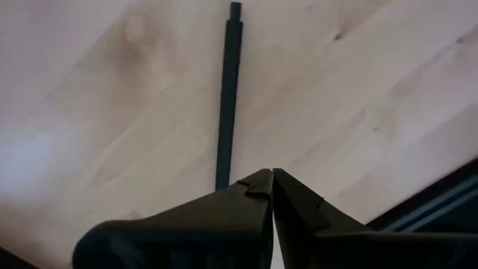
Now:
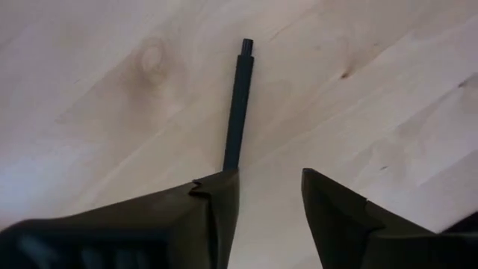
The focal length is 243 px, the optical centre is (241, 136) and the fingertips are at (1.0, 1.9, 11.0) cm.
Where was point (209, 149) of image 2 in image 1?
[204, 119]
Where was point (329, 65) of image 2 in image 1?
[322, 26]
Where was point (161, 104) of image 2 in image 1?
[152, 77]
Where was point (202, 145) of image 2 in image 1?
[197, 115]
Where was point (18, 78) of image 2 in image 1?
out of view
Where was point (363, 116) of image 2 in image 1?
[356, 79]
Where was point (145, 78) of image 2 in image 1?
[131, 49]
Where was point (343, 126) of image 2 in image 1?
[337, 89]
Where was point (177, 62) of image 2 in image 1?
[163, 30]
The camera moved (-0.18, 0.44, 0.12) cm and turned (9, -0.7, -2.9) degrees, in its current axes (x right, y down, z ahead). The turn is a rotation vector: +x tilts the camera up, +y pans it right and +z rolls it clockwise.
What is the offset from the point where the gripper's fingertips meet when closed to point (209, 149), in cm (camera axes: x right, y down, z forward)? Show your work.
Same point in image 1: (204, 119)
Lens distortion: small
Corrected for the turn = (204, 119) rotated by (-9, 0.7, 2.9) degrees = (207, 155)
Disparity in y = 155 - 149 = 6 px, too small to triangulate
Depth by eye ≈ 15.9 cm
Right of the camera = (x - centre x) × depth / focal length = (209 - 241) × 15.9 / 243 = -2.1 cm
Down from the camera = (y - centre y) × depth / focal length = (149 - 136) × 15.9 / 243 = 0.9 cm
Offset = (right, down, depth) - fingertips = (-2.1, 0.9, 15.9) - (1.0, 1.9, 11.0) = (-3.1, -1.0, 4.9) cm
Is that point where the fingertips would close? no
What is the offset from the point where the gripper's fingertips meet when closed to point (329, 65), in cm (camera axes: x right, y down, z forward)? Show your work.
Same point in image 1: (322, 26)
Lens distortion: small
Corrected for the turn = (322, 26) rotated by (-9, 0.7, 2.9) degrees = (325, 73)
Disparity in y = 73 - 65 = 8 px, too small to triangulate
Depth by eye ≈ 14.9 cm
Right of the camera = (x - centre x) × depth / focal length = (329 - 241) × 14.9 / 243 = 5.4 cm
Down from the camera = (y - centre y) × depth / focal length = (65 - 136) × 14.9 / 243 = -4.4 cm
Offset = (right, down, depth) - fingertips = (5.4, -4.4, 14.9) - (1.0, 1.9, 11.0) = (4.4, -6.3, 3.9) cm
Is that point where the fingertips would close? no
